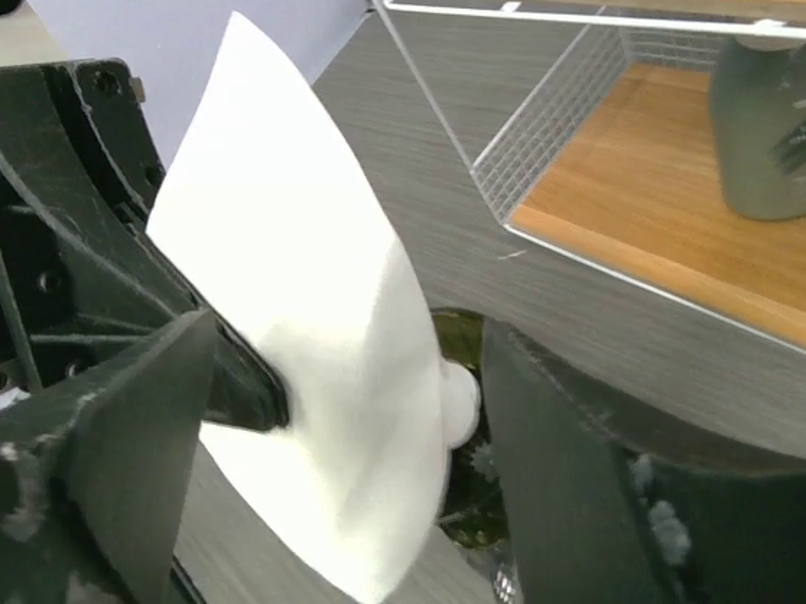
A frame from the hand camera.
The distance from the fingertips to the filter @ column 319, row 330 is 0.6 centimeters.
